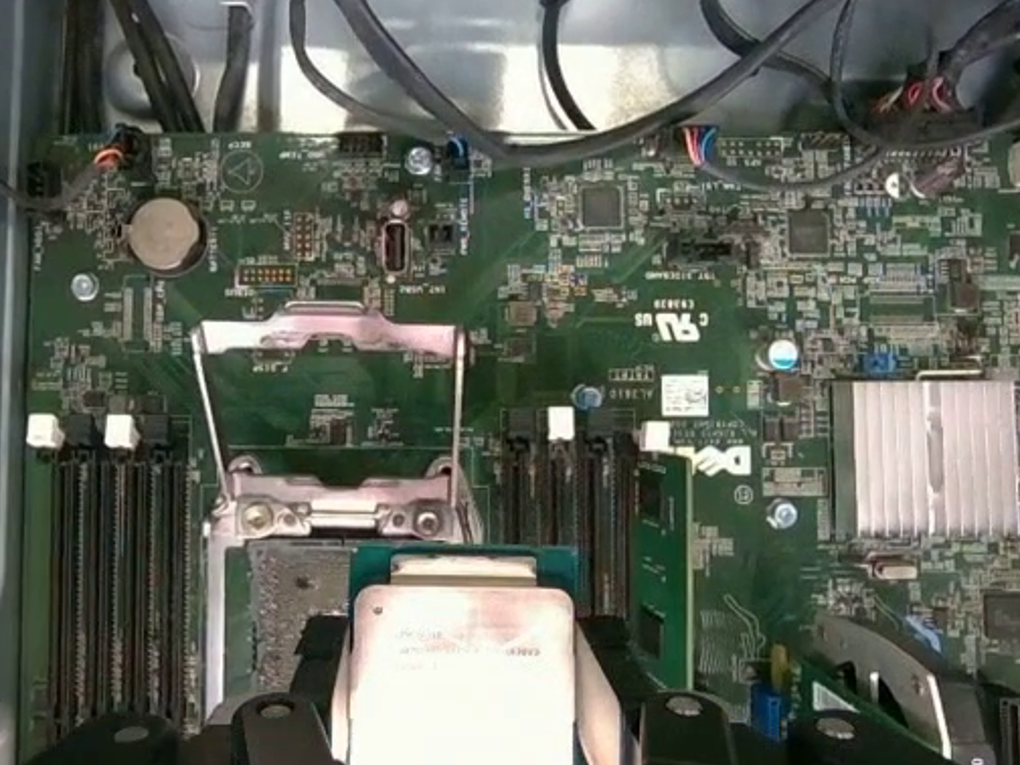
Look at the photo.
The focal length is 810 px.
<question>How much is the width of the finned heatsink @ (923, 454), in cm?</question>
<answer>4.6 centimeters</answer>
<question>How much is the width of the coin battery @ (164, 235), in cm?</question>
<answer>2.1 centimeters</answer>
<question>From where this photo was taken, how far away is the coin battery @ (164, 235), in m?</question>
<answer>0.222 meters</answer>
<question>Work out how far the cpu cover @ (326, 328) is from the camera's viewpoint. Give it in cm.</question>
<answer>22.1 centimeters</answer>
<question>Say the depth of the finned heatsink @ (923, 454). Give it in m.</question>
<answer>0.210 meters</answer>
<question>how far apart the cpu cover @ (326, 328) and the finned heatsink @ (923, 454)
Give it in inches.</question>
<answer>6.4 inches</answer>
